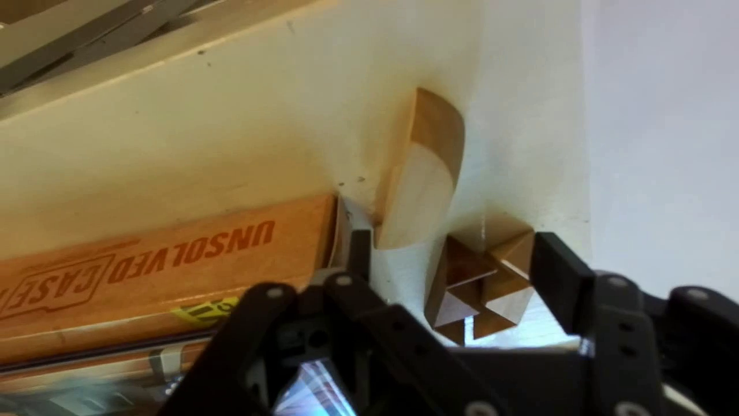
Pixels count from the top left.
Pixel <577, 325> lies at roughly 13.3 centimetres from the camera.
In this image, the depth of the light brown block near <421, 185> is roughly 16.4 centimetres.
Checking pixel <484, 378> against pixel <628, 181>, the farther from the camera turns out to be pixel <628, 181>.
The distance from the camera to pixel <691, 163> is 17.9 centimetres.
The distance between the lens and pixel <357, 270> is 13.2 centimetres.
